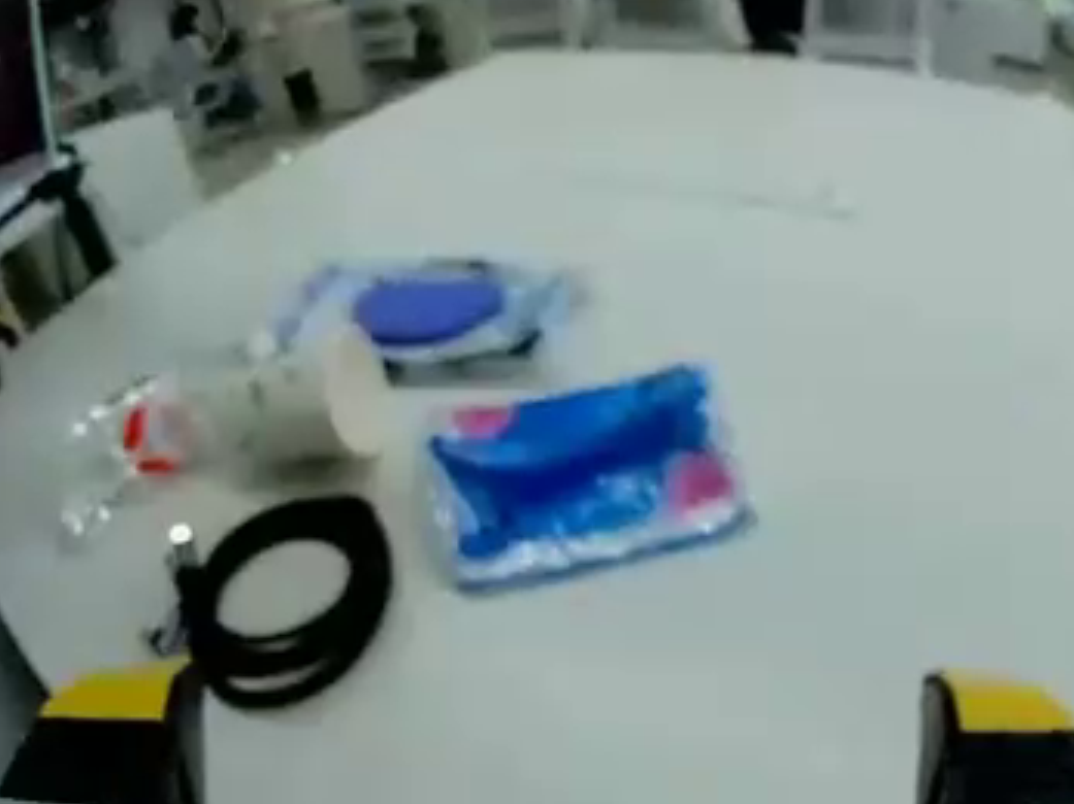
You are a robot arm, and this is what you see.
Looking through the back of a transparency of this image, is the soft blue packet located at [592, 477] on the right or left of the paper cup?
left
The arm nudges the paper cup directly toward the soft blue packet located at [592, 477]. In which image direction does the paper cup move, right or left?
right
